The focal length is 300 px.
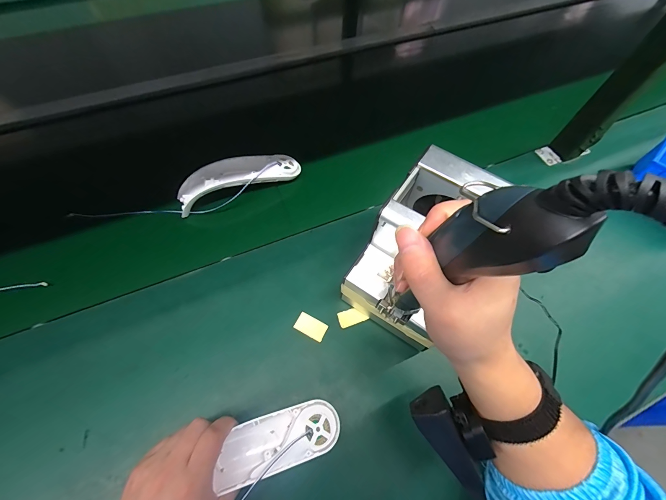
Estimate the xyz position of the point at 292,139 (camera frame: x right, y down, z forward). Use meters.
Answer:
(-0.178, -0.485, 1.302)

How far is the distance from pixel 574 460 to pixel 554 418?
1.21 inches

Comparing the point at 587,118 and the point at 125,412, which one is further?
the point at 587,118

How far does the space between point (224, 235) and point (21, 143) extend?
0.515 metres

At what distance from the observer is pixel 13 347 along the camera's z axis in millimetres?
383

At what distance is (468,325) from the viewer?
7.10 inches

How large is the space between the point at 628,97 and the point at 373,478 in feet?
1.976

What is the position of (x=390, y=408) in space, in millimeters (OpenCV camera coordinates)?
(68, 189, 355)

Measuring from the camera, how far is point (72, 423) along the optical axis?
351 mm

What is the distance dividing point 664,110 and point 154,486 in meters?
1.025

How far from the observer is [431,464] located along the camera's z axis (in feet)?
1.081

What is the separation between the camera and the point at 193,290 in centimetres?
41.1

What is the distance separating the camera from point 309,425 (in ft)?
1.040

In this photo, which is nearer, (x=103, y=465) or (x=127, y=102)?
(x=103, y=465)

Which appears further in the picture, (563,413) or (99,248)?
(99,248)

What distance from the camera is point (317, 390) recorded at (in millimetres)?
359

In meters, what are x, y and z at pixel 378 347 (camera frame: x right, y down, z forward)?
(0.059, 0.125, 0.383)

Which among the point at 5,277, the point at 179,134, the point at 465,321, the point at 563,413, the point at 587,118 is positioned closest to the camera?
the point at 465,321

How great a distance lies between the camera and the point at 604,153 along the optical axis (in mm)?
551

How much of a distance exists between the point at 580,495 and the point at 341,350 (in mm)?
240

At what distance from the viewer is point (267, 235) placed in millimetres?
554

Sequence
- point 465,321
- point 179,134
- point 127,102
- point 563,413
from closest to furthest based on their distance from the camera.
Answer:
point 465,321 < point 563,413 < point 127,102 < point 179,134

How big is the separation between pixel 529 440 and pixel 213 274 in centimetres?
38.4
